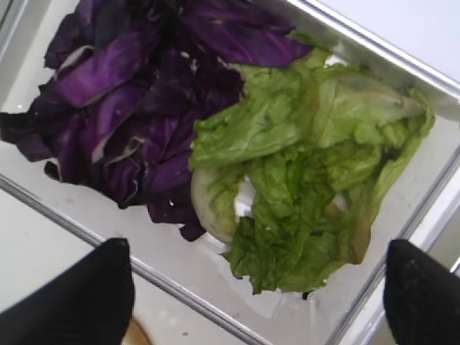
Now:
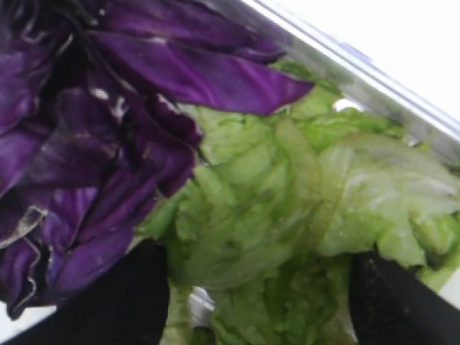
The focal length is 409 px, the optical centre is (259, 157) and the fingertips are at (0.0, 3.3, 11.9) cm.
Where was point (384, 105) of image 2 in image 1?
[358, 55]
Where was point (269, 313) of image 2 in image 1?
[290, 192]
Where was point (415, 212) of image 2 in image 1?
[377, 119]
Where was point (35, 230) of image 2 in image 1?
[135, 153]
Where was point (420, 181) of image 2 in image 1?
[379, 97]
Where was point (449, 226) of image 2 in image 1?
[402, 132]
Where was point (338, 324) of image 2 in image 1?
[334, 207]
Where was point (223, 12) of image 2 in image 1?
[256, 3]
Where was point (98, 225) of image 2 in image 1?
[177, 147]
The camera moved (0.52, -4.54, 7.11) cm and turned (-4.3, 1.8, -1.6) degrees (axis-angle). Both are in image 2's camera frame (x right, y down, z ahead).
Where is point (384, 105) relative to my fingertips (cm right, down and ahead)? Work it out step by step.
Match in image 1: (358, 55)
Lens distortion: small
Without the rotation = (358, 55) rotated by (4.3, -1.8, 1.6) degrees = (350, 25)
Shift in y = 25 - 105 = -80 px
Pixels from centre = 25 - 157 = -132 px
Depth = (focal length * move down - pixels from centre * move ahead) / shift = (409 * (-4.54) - (-132) * 7.11) / (-80) = (-1856.86 - (-938.52)) / (-80) = -918.34 / (-80) = 11.5 cm
Right of the camera = (x - centre x) * depth / focal length = (384 - 259) * 11.5 / 409 = 3.5 cm
Down from the camera = (y - centre y) * depth / focal length = (105 - 157) * 11.5 / 409 = -1.5 cm
From the fingertips = (right, down, depth) - fingertips = (3.5, -1.5, 11.5) - (0.0, 3.3, 11.9) = (3.5, -4.8, -0.4) cm
Would the fingertips close on that exact spot? no
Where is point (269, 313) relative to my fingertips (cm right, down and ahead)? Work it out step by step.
Match in image 1: (290, 192)
Lens distortion: small
Without the rotation = (290, 192) rotated by (4.3, -1.8, 1.6) degrees = (276, 162)
Shift in y = 162 - 313 = -151 px
Pixels from centre = 162 - 157 = 5 px
Depth = (focal length * move down - pixels from centre * move ahead) / shift = (409 * (-4.54) - 5 * 7.11) / (-151) = (-1856.86 - 35.55) / (-151) = -1892.41 / (-151) = 12.5 cm
Right of the camera = (x - centre x) * depth / focal length = (269 - 259) * 12.5 / 409 = 0.3 cm
Down from the camera = (y - centre y) * depth / focal length = (313 - 157) * 12.5 / 409 = 4.8 cm
From the fingertips = (right, down, depth) - fingertips = (0.3, 4.8, 12.5) - (0.0, 3.3, 11.9) = (0.3, 1.5, 0.6) cm
Would the fingertips close on that exact spot? maybe
